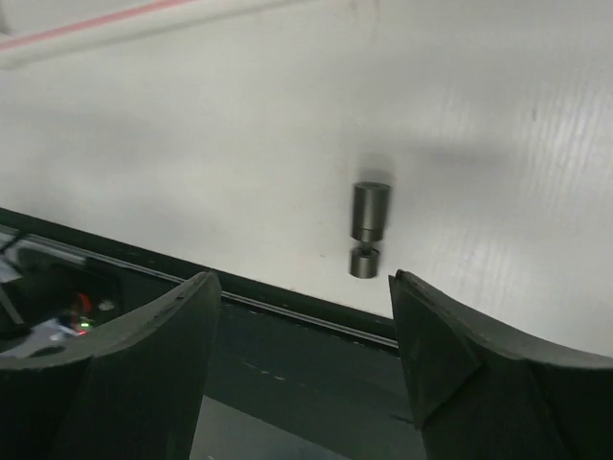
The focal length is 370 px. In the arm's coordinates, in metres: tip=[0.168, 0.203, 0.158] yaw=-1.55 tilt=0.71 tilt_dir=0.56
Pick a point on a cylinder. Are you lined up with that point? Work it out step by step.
Cylinder: pixel (371, 195)
Spot straight below the gripper: (381, 209)
Gap right in the picture ~ -0.007 m
Gap up in the picture ~ 0.010 m
Picture right, in the arm's axes = (cos(yaw), sin(yaw)) = (cos(-1.55), sin(-1.55)) = (0.021, -1.000)
Picture up, in the arm's axes = (-sin(yaw), cos(yaw)) = (1.000, 0.021)
Move = gap right * picture right + gap up * picture up = -0.007 * (0.021, -1.000) + 0.010 * (1.000, 0.021) = (0.010, 0.007) m
Goal = tip + move = (0.168, 0.203) + (0.010, 0.007) = (0.178, 0.210) m
Distance to move = sqrt(0.010**2 + 0.007**2) = 0.012 m
Lined up (within 0.02 m)? 0.012 < 0.02, so yes
